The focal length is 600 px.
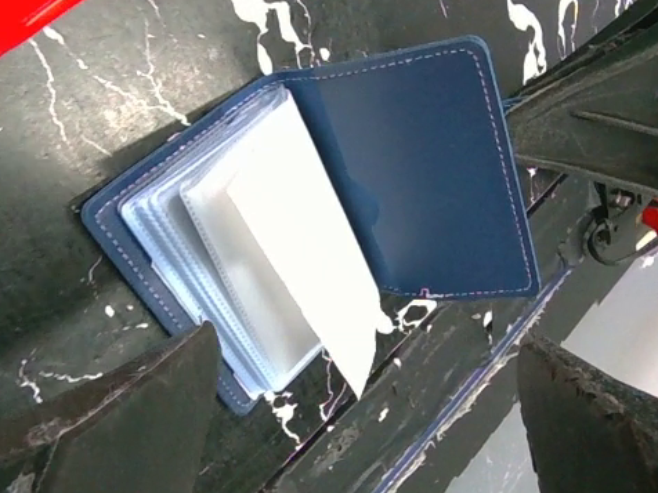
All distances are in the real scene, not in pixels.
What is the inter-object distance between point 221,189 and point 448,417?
8.74 inches

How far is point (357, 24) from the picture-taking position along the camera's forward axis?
23.5 centimetres

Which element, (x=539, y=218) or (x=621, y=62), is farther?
(x=539, y=218)

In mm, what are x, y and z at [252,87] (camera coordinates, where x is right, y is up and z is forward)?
(-26, 55, 210)

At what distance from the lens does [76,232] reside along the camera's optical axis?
0.609ft

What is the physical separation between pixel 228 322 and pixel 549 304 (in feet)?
0.859

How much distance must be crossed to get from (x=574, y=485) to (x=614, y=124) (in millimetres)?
155

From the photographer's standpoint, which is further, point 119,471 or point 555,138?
point 555,138

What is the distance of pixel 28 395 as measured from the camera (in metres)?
0.188

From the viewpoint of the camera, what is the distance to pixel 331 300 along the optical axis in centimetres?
21.8

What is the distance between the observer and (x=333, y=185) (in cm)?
22.5

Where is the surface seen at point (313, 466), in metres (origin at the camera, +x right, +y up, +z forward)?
(-0.007, -0.105, 0.283)

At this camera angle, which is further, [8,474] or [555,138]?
[555,138]

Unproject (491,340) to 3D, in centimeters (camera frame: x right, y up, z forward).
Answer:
(10.0, -5.8, 36.0)

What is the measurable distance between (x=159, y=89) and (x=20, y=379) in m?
0.098

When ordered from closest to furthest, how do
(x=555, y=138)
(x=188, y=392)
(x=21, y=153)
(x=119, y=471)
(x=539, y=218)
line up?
1. (x=119, y=471)
2. (x=188, y=392)
3. (x=21, y=153)
4. (x=555, y=138)
5. (x=539, y=218)

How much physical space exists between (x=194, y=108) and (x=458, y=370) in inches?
8.70

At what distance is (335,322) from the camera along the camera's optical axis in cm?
21.7

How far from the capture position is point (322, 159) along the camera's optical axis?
221mm

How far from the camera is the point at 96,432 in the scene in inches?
3.37

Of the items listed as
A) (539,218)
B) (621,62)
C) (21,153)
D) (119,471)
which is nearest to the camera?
(119,471)

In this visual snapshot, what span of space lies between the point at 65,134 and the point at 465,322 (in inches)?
9.23

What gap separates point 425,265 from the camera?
233 millimetres
